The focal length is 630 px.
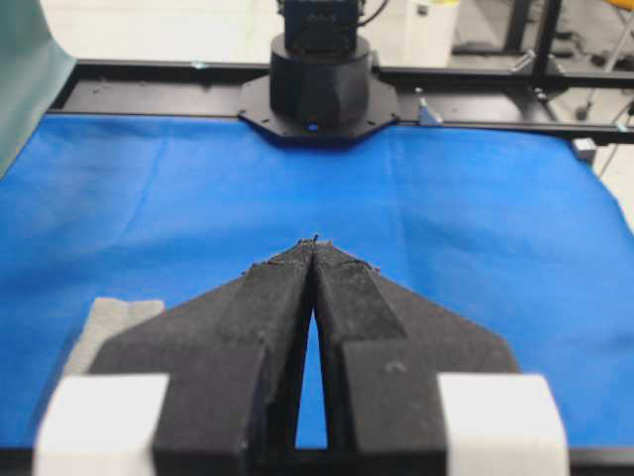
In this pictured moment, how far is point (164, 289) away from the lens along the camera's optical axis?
147 mm

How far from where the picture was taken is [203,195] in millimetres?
603

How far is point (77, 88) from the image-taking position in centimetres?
78.2

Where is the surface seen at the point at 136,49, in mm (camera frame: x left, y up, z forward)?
(623, 678, 2310)

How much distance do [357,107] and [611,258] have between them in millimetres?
302

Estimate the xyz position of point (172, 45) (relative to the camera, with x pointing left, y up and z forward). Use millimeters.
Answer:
(496, 703, 2346)

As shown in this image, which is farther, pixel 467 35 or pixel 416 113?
pixel 467 35

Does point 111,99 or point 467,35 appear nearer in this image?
point 111,99

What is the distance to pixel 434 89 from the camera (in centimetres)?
80.2

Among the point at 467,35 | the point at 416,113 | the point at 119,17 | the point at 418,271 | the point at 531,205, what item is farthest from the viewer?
the point at 467,35

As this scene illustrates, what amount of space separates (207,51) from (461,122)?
1751mm

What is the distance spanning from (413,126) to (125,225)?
34.6cm

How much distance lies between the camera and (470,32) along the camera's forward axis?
3079 millimetres

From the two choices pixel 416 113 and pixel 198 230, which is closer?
pixel 198 230

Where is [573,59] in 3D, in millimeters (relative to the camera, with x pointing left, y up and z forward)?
(-1213, 789, 2850)

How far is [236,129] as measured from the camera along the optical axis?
70.8 centimetres

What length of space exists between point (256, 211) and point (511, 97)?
0.394 m

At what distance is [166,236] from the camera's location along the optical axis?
0.551 meters

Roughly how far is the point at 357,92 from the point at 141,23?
84.27 inches

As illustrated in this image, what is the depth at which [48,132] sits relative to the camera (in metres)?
0.700

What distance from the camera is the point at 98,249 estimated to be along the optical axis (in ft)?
1.758

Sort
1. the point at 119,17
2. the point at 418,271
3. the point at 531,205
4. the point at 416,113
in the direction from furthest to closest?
the point at 119,17
the point at 416,113
the point at 531,205
the point at 418,271

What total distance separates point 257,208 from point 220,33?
2053 millimetres
